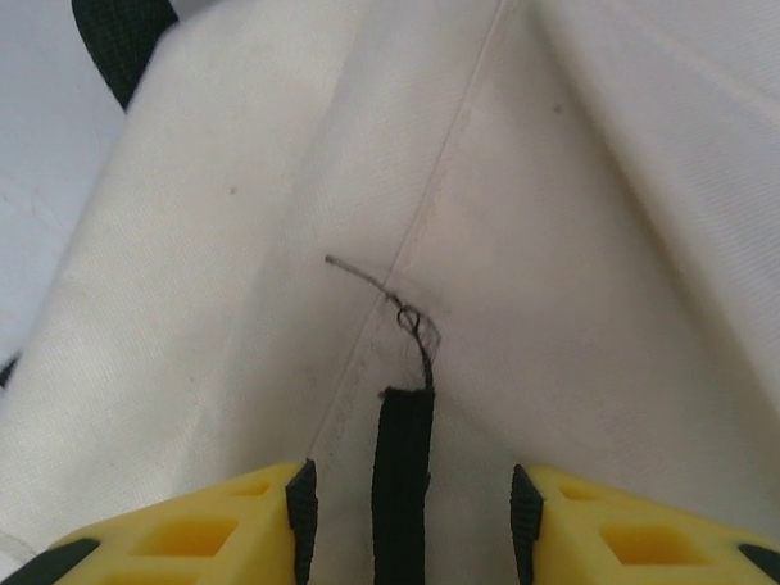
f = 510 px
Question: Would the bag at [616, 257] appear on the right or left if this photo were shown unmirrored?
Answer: right

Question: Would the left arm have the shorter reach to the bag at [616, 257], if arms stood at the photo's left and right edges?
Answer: no

